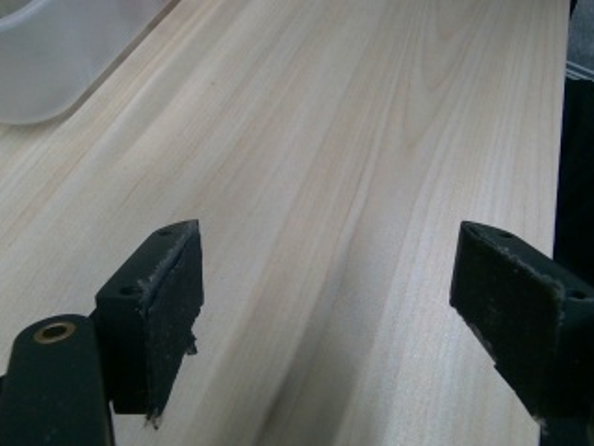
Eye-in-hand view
(1) How far away from the viewer does point (327, 249) sit, in inches? Leave out the unit.
Solution: 6.0
(2) How long would a straight line from point (477, 110) to point (451, 149) be, in inches? Leave out the unit.
Solution: 1.3
(3) Is it point (374, 359) or point (431, 119) that's farther from the camera?
Solution: point (431, 119)
(4) distance camera point (451, 149)
Report lengths in inches. Leave out the unit.
Solution: 7.2
(5) For this image, determine the depth of point (401, 298). Report lengths in inches. Leave out the unit.
Solution: 5.7
